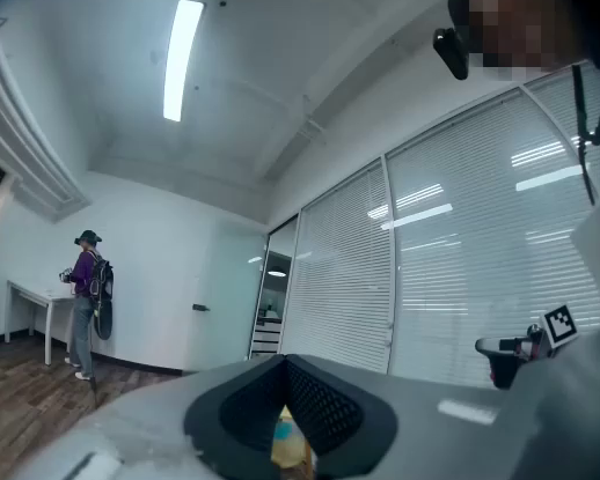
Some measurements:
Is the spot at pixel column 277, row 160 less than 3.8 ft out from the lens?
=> No
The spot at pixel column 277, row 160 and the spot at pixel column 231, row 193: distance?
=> 3.1 ft
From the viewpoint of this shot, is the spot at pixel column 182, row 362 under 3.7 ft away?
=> No
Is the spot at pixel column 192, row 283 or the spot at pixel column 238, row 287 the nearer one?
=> The spot at pixel column 192, row 283
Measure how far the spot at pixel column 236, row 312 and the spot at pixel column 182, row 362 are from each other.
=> 3.3 ft
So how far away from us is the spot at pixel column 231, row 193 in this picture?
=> 8.9 ft
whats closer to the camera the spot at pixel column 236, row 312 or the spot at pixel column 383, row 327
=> The spot at pixel column 383, row 327
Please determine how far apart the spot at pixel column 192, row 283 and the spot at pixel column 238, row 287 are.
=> 2.1 ft
